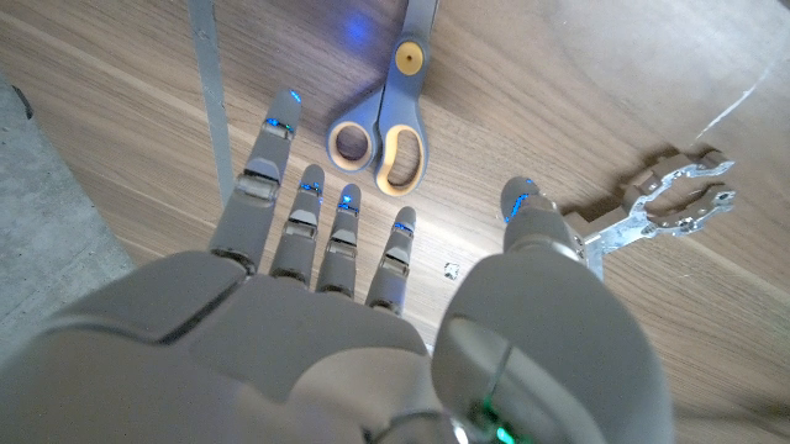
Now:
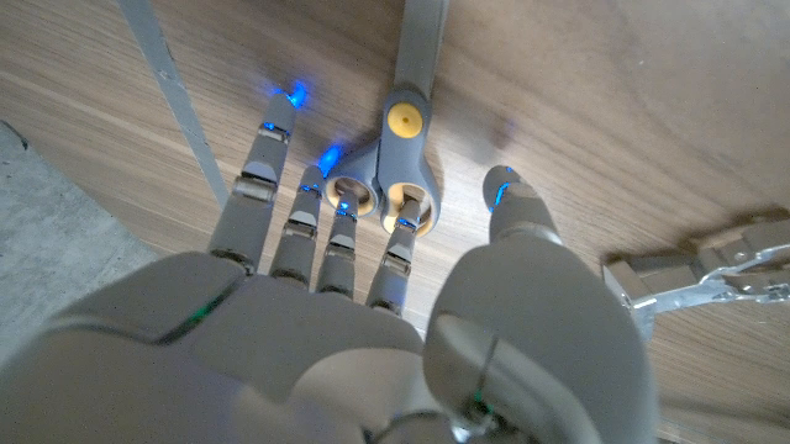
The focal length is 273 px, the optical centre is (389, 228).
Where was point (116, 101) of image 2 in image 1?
[147, 63]
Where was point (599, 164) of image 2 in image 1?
[546, 113]
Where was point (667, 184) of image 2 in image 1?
[595, 129]
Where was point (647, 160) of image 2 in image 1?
[579, 108]
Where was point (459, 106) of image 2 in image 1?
[442, 62]
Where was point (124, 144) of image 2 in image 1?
[140, 109]
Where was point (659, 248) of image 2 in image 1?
[599, 197]
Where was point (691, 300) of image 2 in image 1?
[626, 236]
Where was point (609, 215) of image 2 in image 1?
[558, 163]
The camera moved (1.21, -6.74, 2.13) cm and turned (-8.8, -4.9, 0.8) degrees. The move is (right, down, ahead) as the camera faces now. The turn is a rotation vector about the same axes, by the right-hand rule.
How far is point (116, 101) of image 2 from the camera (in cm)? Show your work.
In image 1: (147, 63)
Lens distortion: small, but non-square pixels can throw off triangulation
Estimated depth ~ 18.0 cm
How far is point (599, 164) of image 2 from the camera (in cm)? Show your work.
In image 1: (546, 113)
Lens distortion: small, but non-square pixels can throw off triangulation
Estimated depth ~ 13.4 cm
